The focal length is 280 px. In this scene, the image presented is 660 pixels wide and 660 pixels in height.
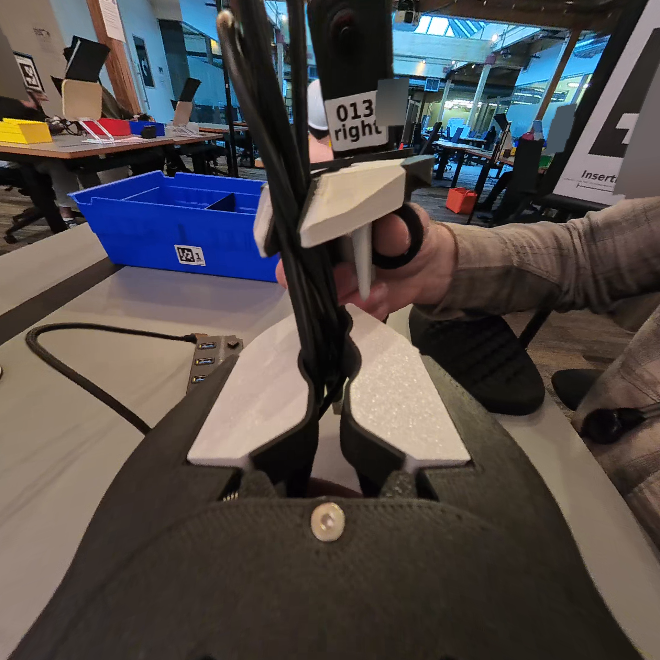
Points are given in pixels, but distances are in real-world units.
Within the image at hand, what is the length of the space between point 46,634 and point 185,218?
41.0cm

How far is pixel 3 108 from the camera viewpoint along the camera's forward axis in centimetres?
184.9

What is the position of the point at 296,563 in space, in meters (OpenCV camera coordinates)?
(-0.005, 0.037, 0.044)

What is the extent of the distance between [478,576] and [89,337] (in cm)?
38.8

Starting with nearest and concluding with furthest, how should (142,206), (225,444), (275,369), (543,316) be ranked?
(225,444)
(275,369)
(142,206)
(543,316)

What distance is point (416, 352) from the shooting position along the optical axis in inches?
3.75

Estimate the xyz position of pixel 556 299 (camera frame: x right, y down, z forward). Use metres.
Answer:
(0.272, -0.036, 0.333)

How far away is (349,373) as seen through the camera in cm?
10.6

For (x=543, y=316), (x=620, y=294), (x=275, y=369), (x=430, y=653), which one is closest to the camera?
(x=430, y=653)

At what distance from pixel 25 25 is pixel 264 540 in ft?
26.03

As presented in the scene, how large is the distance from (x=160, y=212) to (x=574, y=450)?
52.5 cm

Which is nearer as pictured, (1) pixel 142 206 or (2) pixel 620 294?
(2) pixel 620 294

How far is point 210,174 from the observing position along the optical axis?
13.289 ft

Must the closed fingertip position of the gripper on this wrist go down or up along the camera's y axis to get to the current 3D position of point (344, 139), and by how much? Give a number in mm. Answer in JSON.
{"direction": "up", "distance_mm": 122}

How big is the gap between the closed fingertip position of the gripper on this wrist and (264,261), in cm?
29.1

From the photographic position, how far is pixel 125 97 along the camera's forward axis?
327.6 centimetres

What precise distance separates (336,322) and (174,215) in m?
0.36

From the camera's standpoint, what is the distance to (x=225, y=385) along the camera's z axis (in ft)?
0.27

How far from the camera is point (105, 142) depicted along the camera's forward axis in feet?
6.54

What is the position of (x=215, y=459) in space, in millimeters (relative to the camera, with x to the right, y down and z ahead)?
(-26, 29, 63)

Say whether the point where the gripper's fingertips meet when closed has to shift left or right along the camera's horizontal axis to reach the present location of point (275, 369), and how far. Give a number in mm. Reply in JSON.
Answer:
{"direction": "left", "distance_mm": 18}

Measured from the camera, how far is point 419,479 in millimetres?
61

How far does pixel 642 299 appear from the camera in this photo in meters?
1.79

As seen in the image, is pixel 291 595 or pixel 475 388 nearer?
pixel 291 595

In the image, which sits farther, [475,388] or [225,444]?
[475,388]

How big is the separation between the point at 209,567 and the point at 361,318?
88mm

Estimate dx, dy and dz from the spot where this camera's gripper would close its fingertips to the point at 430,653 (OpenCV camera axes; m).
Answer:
(0.013, 0.053, -0.106)
